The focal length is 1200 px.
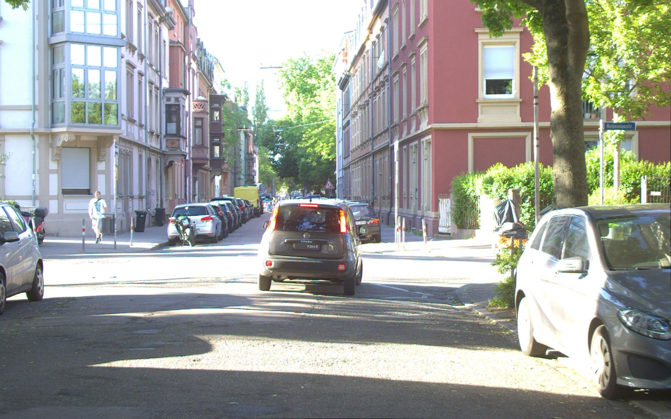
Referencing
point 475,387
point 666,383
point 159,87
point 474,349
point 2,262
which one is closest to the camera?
point 666,383

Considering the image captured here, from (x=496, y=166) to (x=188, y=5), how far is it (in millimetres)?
36568

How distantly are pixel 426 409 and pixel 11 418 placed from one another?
2.97 meters

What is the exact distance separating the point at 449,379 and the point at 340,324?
458 centimetres

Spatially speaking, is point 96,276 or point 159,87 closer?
point 96,276

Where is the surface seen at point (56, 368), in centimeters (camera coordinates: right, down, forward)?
(-248, 145, 1074)

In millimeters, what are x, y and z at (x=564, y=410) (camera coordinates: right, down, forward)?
(1791, 1577, 9253)

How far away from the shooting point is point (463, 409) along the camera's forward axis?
9.01m

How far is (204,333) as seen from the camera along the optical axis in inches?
531

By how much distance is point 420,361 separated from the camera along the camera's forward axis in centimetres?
1169

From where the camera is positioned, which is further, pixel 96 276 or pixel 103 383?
pixel 96 276

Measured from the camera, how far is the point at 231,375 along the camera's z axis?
10281 mm

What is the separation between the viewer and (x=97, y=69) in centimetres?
4409

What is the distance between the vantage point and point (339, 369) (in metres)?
10.9

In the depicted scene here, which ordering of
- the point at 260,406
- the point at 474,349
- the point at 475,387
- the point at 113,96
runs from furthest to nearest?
the point at 113,96 → the point at 474,349 → the point at 475,387 → the point at 260,406

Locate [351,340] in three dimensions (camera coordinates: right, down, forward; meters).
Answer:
(0.20, 1.50, 13.29)

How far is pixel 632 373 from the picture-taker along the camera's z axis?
9.43 m

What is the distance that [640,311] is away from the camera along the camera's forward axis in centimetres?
951

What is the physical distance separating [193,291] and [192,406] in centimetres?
1103

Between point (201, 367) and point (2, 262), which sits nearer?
point (201, 367)

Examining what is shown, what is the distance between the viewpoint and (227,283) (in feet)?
70.0

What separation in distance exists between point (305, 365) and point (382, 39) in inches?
2423

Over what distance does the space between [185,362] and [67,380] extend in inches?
56.8
